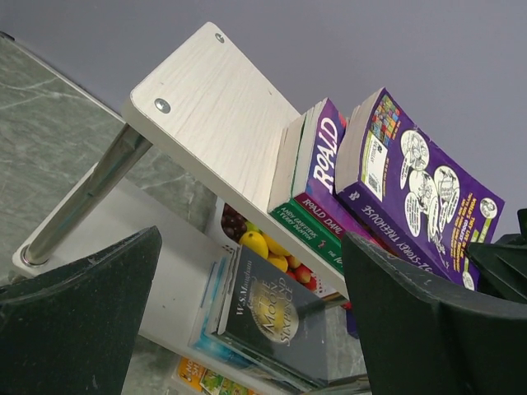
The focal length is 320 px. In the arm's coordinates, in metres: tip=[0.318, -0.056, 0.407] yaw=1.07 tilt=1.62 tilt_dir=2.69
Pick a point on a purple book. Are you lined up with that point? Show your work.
Purple book: at (416, 197)
Spot straight below the gripper: (189, 273)
Error right in the picture ≈ 0.168 m
Error up in the picture ≈ 0.116 m
Picture right, in the arm's axes = (cos(yaw), sin(yaw)) = (cos(1.07), sin(1.07)) = (0.480, 0.877)
Picture up, in the arm's axes = (-sin(yaw), cos(yaw)) = (-0.877, 0.480)
Move = error right · picture right + error up · picture up = 0.168 · (0.480, 0.877) + 0.116 · (-0.877, 0.480) = (-0.021, 0.203) m
New position = tip + move = (0.318, -0.056) + (-0.021, 0.203) = (0.297, 0.147) m
Distance to move = √((-0.021)² + 0.203²) = 0.204 m
Lined up (within 0.02 m)? 0.204 ≥ 0.02, so no
